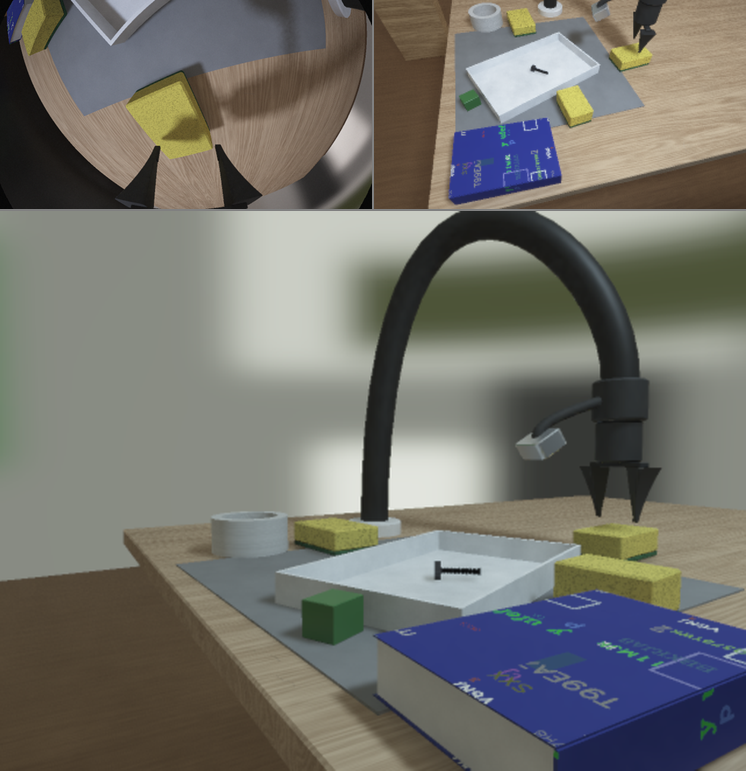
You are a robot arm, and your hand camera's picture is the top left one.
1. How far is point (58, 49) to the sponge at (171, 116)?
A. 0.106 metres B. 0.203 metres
B
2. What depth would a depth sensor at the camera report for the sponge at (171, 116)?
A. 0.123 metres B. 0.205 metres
A
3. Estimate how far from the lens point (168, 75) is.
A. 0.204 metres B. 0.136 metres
B
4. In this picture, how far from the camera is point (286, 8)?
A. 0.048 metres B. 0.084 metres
B
